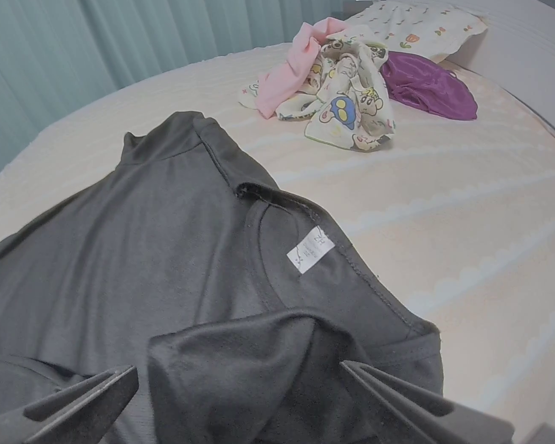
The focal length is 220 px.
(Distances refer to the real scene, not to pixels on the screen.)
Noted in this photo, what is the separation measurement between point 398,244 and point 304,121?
0.716 feet

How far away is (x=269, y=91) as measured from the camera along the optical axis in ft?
1.029

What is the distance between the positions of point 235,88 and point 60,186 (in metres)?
0.413

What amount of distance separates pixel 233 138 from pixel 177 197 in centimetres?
12.5

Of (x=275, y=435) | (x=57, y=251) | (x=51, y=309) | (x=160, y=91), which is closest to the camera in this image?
(x=275, y=435)

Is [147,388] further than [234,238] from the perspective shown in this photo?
No

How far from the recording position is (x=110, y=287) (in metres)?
0.141

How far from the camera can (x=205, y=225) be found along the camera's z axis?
7.03 inches

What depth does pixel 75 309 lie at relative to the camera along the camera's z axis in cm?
12.5

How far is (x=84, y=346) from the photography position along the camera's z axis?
105 mm

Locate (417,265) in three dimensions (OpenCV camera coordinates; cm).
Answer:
(10.7, 2.9, 15.4)

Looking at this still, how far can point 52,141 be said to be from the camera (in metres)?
0.542

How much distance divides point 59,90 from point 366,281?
1.988m

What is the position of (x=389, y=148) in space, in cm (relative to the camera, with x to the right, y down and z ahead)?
(13.8, -9.1, 26.0)

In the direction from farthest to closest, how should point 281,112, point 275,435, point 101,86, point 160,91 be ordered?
point 101,86
point 160,91
point 281,112
point 275,435

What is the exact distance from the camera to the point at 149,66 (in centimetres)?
110.9

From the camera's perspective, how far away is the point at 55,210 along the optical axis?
0.213m

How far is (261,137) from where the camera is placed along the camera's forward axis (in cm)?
28.4

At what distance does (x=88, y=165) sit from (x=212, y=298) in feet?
1.233

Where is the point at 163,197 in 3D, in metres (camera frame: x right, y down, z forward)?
(-0.118, -0.029, 0.212)

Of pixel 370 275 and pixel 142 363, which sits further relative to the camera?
pixel 370 275

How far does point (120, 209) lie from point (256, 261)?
0.554ft

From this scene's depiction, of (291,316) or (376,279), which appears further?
(376,279)
